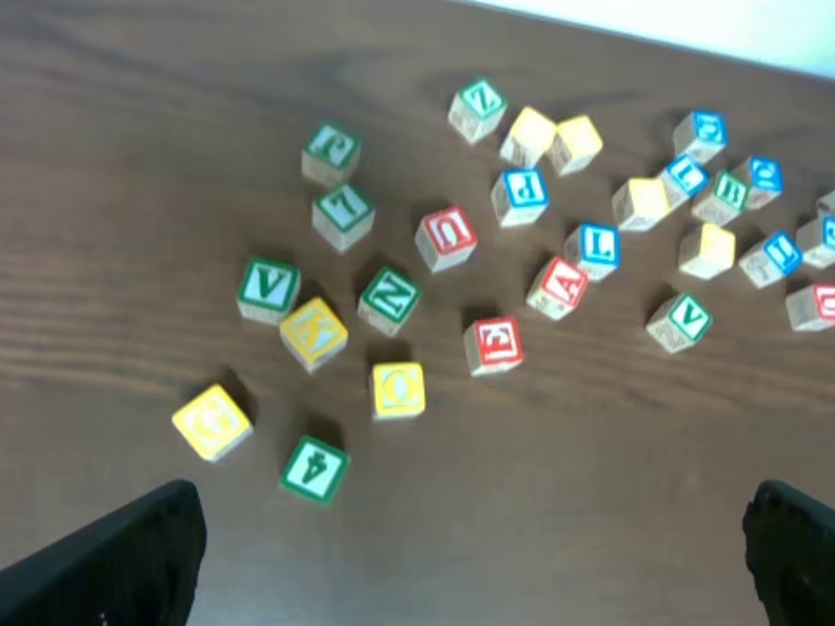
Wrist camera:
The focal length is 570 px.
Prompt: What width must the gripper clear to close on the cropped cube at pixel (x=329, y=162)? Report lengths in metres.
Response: 0.03 meters

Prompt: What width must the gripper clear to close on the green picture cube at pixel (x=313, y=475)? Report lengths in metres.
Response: 0.03 meters

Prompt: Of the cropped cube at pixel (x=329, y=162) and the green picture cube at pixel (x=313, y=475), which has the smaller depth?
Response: the green picture cube

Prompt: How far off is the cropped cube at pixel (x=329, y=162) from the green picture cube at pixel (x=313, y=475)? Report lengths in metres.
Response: 0.20 meters

